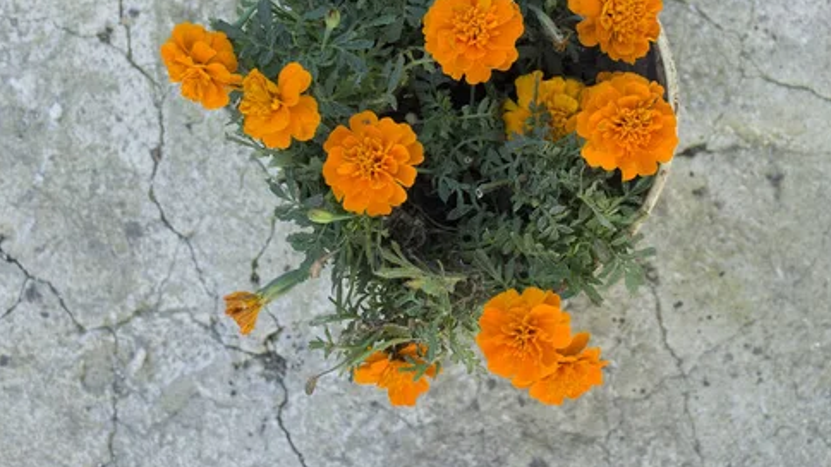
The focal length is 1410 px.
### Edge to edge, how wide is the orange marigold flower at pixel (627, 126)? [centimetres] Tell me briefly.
The breadth of the orange marigold flower at pixel (627, 126) is about 4.6cm.

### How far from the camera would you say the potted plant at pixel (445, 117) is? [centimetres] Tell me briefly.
Looking through the camera, the potted plant at pixel (445, 117) is about 70.3cm away.

